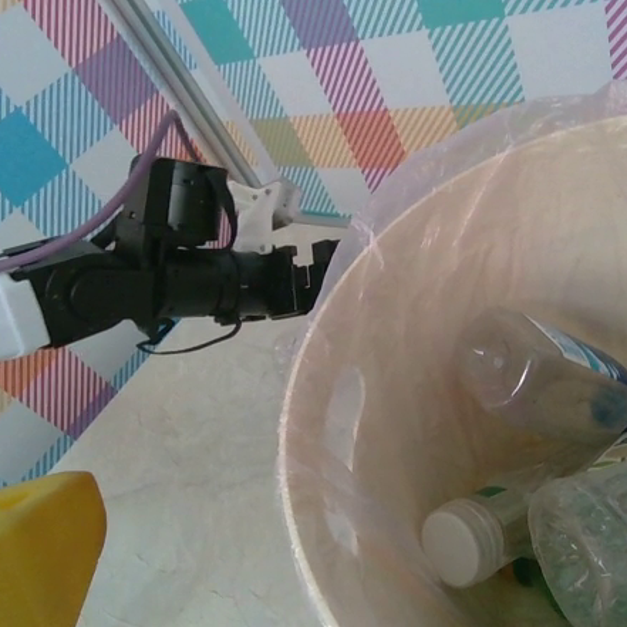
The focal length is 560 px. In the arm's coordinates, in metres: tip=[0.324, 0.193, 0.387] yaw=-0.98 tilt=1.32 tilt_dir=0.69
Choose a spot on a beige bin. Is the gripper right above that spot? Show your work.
Beige bin: pixel (602, 222)
Where the gripper would land: below the picture
Gap right in the picture ≈ 0.084 m
Gap up in the picture ≈ 0.204 m
Picture right, in the arm's axes = (cos(yaw), sin(yaw)) = (cos(-0.98), sin(-0.98)) = (0.557, -0.830)
Picture up, in the arm's axes = (-sin(yaw), cos(yaw)) = (0.830, 0.557)
Move = gap right × picture right + gap up × picture up = 0.084 × (0.557, -0.830) + 0.204 × (0.830, 0.557) = (0.216, 0.044) m
Target = tip + move = (0.324, 0.193) + (0.216, 0.044) = (0.540, 0.237) m
Distance to move = √(0.216² + 0.044²) = 0.220 m
Lined up (within 0.02 m)? 0.220 ≥ 0.02, so no
